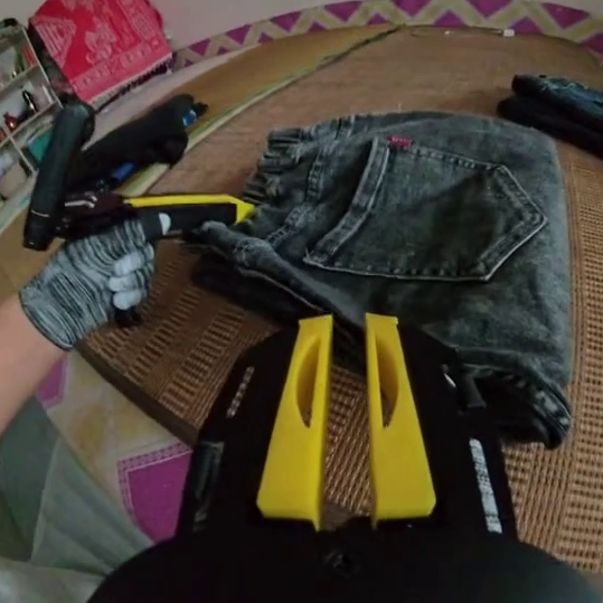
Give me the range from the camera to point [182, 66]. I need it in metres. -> Close to 2.412 m.
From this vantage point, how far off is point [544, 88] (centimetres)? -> It's 39.7 cm away.
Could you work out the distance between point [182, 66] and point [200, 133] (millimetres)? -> 2503 mm or so.
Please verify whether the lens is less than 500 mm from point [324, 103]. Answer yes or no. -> no
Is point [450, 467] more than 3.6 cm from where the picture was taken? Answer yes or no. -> yes
